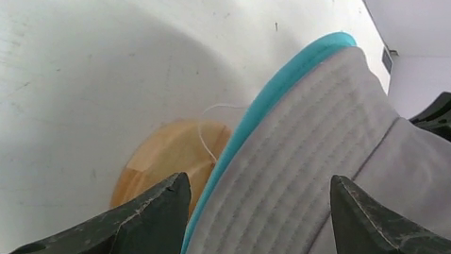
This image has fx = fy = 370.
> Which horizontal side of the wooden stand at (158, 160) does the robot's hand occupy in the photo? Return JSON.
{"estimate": "right"}
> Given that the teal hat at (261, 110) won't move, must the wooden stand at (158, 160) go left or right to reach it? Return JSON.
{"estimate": "right"}
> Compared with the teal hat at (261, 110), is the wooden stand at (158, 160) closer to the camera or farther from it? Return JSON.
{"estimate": "farther"}
